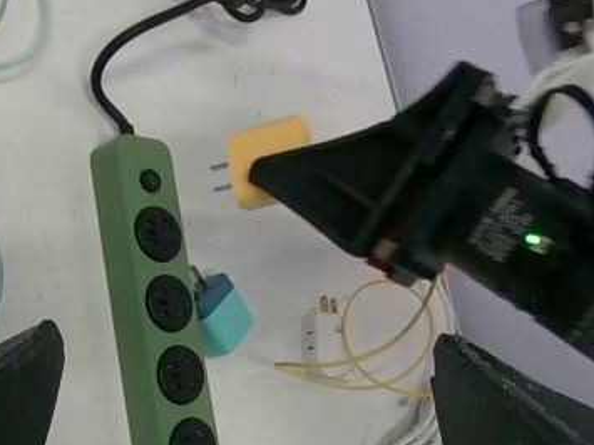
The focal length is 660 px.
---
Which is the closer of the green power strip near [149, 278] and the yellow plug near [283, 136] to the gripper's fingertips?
the yellow plug

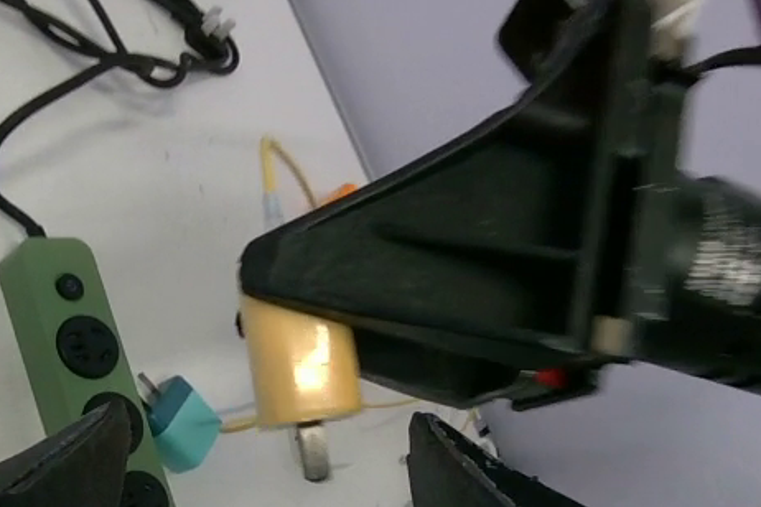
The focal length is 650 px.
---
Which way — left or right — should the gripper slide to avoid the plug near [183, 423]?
right

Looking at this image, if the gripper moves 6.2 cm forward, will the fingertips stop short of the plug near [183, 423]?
yes

